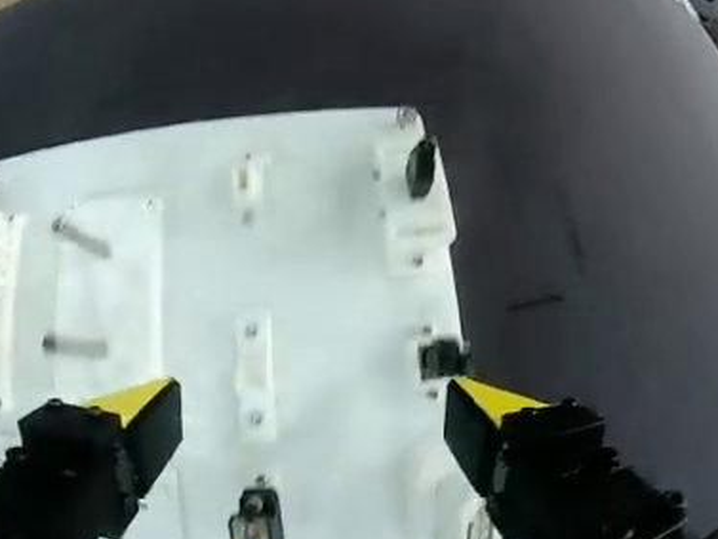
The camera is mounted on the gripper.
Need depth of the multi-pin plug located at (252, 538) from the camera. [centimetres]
11.6 cm.
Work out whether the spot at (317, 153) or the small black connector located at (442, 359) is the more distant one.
The spot at (317, 153).
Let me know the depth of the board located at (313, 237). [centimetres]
18.8 cm.
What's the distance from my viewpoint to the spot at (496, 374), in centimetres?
18.7 cm.
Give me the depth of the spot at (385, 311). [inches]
7.2 in.
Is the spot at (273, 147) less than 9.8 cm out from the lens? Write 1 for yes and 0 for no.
0
